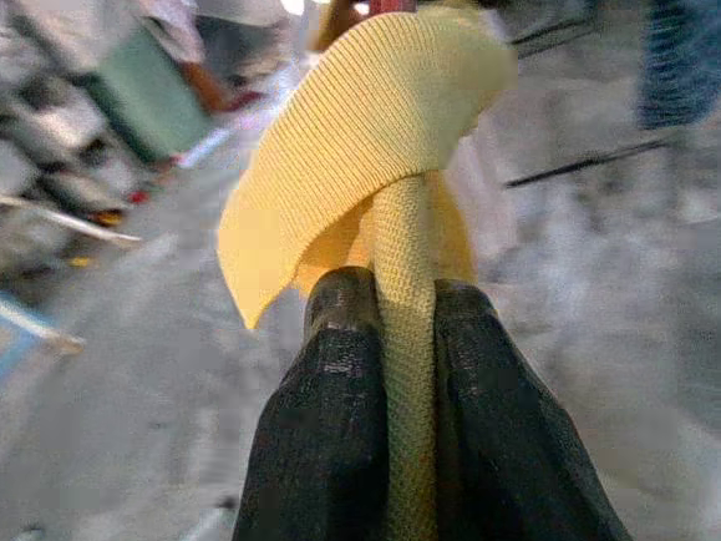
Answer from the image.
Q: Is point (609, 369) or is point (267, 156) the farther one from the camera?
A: Point (609, 369) is deeper.
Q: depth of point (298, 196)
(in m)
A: Approximately 0.099 m.
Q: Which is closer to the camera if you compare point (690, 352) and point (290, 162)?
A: It looks like point (290, 162) is nearer.
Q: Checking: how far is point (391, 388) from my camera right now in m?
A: Depth: 0.070 m.
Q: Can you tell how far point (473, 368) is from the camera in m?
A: It's roughly 0.064 m from the lens.
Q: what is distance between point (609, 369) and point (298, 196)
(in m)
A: ~0.924 m
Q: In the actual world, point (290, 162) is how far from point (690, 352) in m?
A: Around 0.966 m, point to point.
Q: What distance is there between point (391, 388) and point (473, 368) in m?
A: Somewhere around 0.013 m.
